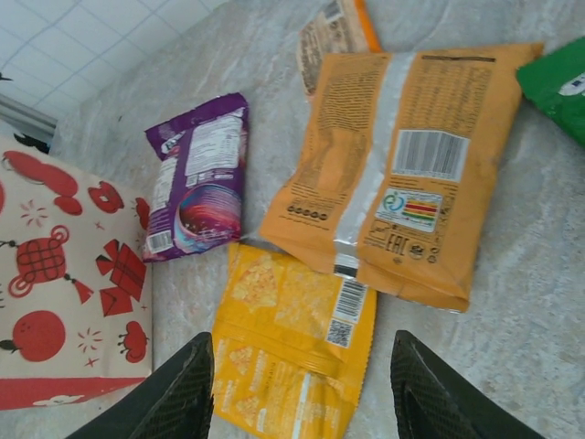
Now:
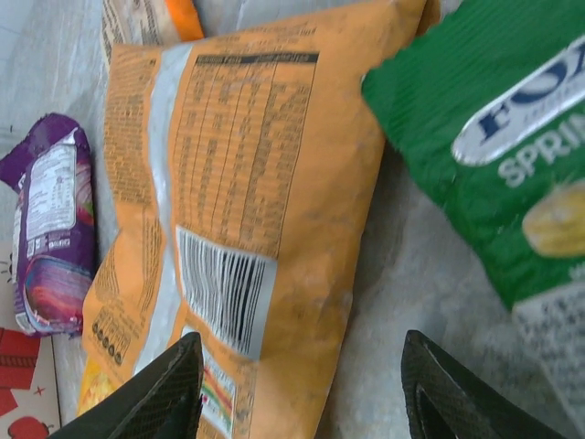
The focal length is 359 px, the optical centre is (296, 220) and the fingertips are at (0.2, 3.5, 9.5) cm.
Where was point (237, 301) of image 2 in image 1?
[448, 156]
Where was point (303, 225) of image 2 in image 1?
[486, 123]
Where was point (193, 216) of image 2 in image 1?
[420, 121]
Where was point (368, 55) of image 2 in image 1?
[520, 61]
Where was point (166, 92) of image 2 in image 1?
[400, 69]
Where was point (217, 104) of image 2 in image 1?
[439, 74]
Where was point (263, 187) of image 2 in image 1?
[466, 107]
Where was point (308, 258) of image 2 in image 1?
[485, 138]
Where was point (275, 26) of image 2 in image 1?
[468, 48]
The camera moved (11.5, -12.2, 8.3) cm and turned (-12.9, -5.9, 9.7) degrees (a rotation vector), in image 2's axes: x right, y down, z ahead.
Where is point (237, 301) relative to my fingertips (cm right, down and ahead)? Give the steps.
Match in image 1: (448, 156)
Lens distortion: small
Corrected for the turn = (448, 156) rotated by (12.9, 5.9, -9.7) degrees = (486, 29)
Shift in y = 29 − 301 = -272 px
Pixels from centre = 29 − 220 = -191 px
Depth = (focal length × move down − pixels from centre × move ahead) ÷ shift = (359 × (-12.2) − (-191) × 8.3) ÷ (-272) = (-4379.8 − (-1585.3)) ÷ (-272) = -2794.5 ÷ (-272) = 10.3 cm
Right of the camera = (x − centre x) × depth ÷ focal length = (237 − 296) × 10.3 ÷ 359 = -1.7 cm
Down from the camera = (y − centre y) × depth ÷ focal length = (301 − 220) × 10.3 ÷ 359 = 2.3 cm
Offset = (right, down, depth) − fingertips = (-1.7, 2.3, 10.3) − (0.2, 3.5, 9.5) = (-1.9, -1.2, 0.8) cm
Between the fingers? maybe
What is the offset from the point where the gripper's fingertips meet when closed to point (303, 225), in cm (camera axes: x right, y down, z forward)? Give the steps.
Match in image 1: (486, 123)
Lens distortion: small
Corrected for the turn = (486, 123) rotated by (12.9, 5.9, -9.7) degrees = (530, -22)
Shift in y = -22 − 225 = -247 px
Pixels from centre = -22 − 220 = -242 px
Depth = (focal length × move down − pixels from centre × move ahead) ÷ shift = (359 × (-12.2) − (-242) × 8.3) ÷ (-247) = (-4379.8 − (-2008.6)) ÷ (-247) = -2371.2 ÷ (-247) = 9.6 cm
Right of the camera = (x − centre x) × depth ÷ focal length = (303 − 296) × 9.6 ÷ 359 = 0.2 cm
Down from the camera = (y − centre y) × depth ÷ focal length = (225 − 220) × 9.6 ÷ 359 = 0.1 cm
Offset = (right, down, depth) − fingertips = (0.2, 0.1, 9.6) − (0.2, 3.5, 9.5) = (0.0, -3.4, 0.1) cm
Between the fingers? no
